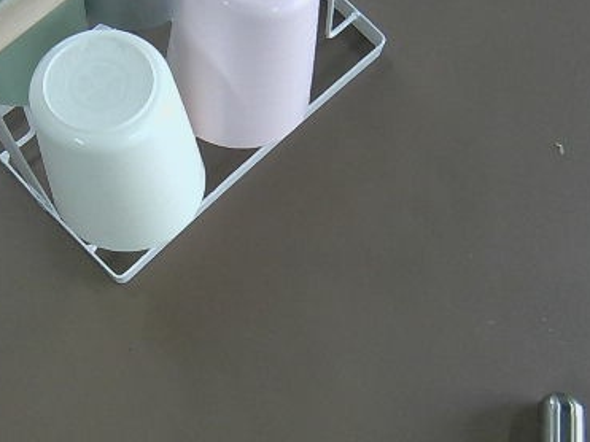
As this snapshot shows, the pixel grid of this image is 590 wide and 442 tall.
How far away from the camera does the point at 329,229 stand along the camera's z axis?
45.5cm

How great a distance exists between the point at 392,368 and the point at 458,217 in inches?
4.10

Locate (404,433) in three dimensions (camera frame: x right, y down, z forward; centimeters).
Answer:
(6.3, 12.2, 42.3)

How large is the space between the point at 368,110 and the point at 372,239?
85mm

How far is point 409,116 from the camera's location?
0.484 metres

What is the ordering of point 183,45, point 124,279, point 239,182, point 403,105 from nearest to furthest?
point 183,45
point 124,279
point 239,182
point 403,105

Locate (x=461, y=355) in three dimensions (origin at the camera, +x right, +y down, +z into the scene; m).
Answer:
(0.098, 0.079, 0.441)

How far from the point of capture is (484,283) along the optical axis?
456 mm

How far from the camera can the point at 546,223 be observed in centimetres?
47.3

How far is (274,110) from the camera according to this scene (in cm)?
35.4

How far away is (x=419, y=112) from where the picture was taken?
1.595ft

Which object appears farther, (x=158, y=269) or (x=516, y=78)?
(x=516, y=78)

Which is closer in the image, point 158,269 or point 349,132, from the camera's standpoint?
point 158,269

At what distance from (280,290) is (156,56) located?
0.601 feet

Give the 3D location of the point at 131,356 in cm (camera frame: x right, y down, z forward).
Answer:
(-9.4, 7.8, 41.6)

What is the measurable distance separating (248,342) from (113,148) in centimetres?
17.8

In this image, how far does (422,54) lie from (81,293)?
0.871 ft

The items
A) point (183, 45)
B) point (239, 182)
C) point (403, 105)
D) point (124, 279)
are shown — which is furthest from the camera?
point (403, 105)

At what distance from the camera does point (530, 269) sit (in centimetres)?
46.3

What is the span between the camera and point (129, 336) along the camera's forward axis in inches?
16.52

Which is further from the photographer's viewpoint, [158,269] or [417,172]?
[417,172]

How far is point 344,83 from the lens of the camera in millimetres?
483

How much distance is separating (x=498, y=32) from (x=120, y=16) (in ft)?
0.845
